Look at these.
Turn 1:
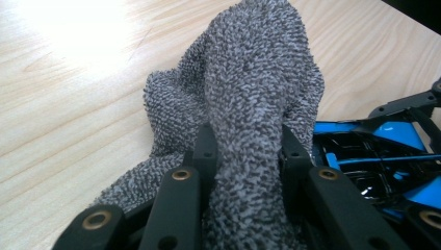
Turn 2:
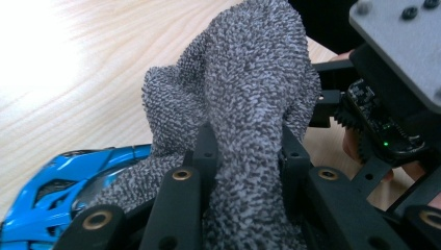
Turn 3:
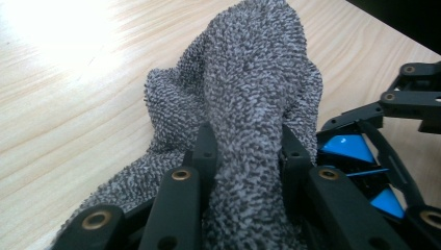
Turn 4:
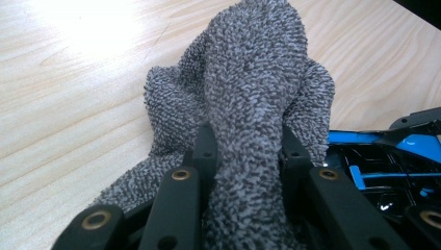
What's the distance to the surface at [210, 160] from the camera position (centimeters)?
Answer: 7.3 centimetres
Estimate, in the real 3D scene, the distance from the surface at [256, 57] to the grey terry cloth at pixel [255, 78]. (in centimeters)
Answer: 1.0 centimetres
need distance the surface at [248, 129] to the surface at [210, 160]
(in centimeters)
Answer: 1.6 centimetres
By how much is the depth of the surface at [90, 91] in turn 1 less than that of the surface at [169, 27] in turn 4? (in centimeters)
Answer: 3.7 centimetres
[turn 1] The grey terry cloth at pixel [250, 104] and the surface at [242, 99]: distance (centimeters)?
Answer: 0.3 centimetres
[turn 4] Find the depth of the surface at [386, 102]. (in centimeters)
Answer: 19.1 centimetres
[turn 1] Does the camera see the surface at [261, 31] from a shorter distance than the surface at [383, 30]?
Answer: yes
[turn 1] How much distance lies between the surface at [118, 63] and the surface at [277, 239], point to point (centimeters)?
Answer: 15.1 centimetres
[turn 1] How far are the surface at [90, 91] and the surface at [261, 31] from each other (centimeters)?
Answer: 11.4 centimetres
